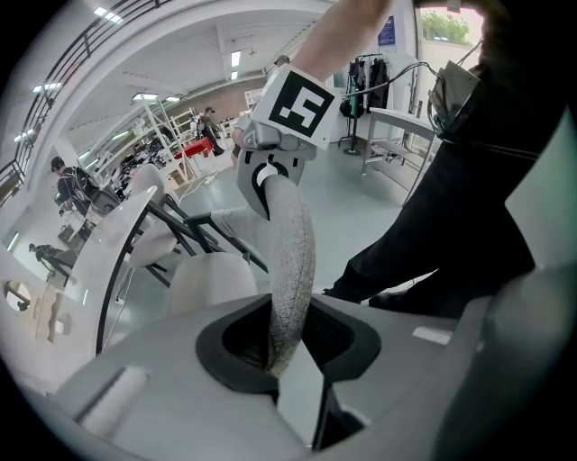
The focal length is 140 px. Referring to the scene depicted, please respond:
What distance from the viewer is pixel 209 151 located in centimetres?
273.2

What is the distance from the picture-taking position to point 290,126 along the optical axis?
135mm

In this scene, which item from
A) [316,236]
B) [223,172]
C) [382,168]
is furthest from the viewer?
[223,172]

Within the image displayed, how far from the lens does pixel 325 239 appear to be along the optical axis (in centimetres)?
113.1

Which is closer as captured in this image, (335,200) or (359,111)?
(335,200)

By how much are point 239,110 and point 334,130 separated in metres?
6.030

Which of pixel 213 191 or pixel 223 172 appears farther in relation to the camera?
pixel 223 172

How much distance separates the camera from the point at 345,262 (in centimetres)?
96.9

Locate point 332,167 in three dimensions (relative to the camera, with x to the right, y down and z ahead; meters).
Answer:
(0.707, -0.874, 1.835)

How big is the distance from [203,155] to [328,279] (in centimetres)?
338.6

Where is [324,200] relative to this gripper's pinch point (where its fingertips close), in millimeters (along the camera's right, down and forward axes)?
(431, -350, 1326)

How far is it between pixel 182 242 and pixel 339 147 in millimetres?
2873

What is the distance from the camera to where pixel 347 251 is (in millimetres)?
1020

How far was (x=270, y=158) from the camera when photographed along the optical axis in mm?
181

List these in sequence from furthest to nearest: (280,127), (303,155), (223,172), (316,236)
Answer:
(223,172)
(316,236)
(303,155)
(280,127)

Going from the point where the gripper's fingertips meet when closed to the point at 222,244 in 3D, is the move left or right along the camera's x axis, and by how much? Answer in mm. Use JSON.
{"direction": "left", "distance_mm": 597}

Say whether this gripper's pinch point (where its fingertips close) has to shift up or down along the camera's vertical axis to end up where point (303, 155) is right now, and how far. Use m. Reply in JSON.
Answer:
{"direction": "up", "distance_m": 0.156}

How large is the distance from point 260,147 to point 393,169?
6.389 feet

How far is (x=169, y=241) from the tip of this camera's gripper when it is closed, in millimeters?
869

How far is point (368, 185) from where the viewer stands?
58.05 inches

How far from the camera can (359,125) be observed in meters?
2.069

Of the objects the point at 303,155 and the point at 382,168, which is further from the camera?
the point at 382,168

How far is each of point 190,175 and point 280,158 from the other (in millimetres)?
3440

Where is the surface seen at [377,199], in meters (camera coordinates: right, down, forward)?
(1.034, -0.310, 1.315)

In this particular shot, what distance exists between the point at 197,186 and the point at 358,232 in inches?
99.10

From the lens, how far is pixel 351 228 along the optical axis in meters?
1.152

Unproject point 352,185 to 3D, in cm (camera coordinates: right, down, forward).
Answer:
(84.8, -52.2, 152.4)
